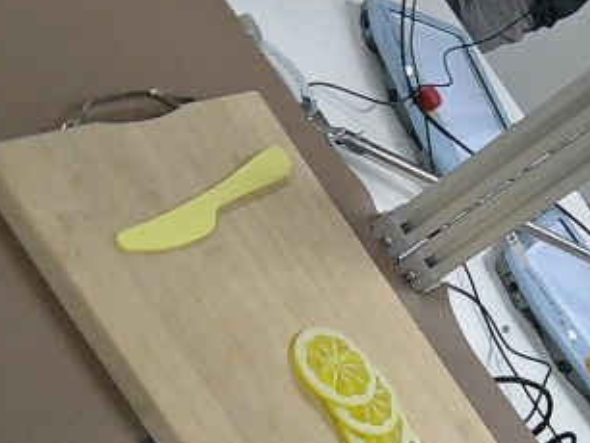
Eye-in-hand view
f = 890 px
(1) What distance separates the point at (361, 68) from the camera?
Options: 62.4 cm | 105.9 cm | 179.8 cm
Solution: 105.9 cm
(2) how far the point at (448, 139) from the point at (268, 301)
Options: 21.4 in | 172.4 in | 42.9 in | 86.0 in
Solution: 21.4 in
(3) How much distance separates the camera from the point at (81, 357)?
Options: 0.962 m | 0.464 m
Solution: 0.464 m
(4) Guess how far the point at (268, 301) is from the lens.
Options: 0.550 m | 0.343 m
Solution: 0.550 m
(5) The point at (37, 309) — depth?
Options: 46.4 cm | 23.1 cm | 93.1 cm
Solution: 46.4 cm
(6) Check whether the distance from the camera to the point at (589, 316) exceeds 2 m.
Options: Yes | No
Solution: No
